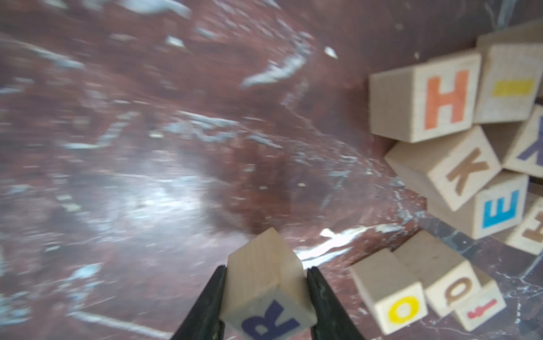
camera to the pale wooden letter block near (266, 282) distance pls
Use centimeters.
Approx. 7.5 centimeters
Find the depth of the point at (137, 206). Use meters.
Approx. 0.108 meters
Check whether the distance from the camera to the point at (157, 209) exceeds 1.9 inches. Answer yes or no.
Yes
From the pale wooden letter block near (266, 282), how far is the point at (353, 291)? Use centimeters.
Approx. 10.9 centimeters
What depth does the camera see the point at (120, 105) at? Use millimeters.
Approx. 93 millimeters
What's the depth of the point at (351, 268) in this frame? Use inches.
Approx. 5.4 inches
